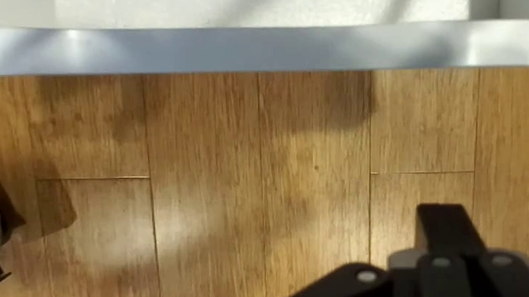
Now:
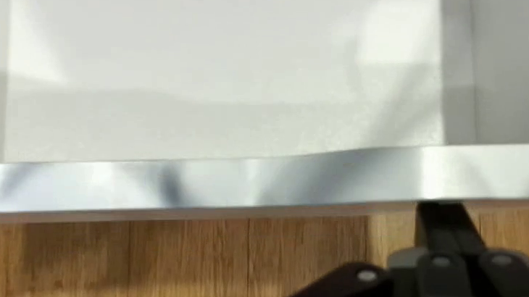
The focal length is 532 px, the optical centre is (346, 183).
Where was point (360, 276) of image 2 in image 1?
on the gripper
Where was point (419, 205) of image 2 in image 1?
moved
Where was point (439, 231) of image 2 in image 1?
on the gripper
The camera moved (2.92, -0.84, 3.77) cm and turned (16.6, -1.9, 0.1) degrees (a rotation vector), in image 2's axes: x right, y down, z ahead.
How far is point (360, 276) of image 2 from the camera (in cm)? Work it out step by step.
In image 1: it moves with the camera, so can't triangulate
Depth by eye ~ 11.9 cm
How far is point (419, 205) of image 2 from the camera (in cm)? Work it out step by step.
In image 1: it moved, so can't triangulate
Depth by eye ~ 16.4 cm
